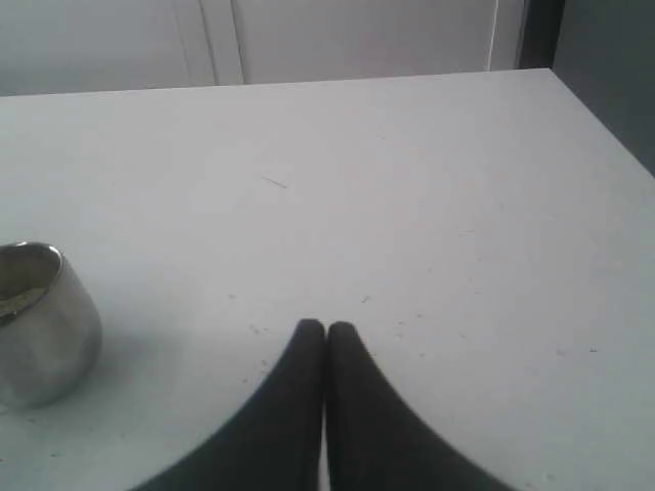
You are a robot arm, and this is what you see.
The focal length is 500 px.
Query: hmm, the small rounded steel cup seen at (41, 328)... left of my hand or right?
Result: left
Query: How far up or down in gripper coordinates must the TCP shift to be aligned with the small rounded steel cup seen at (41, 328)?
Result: down 8.3 centimetres
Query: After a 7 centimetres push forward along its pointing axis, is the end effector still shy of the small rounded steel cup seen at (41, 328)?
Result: yes
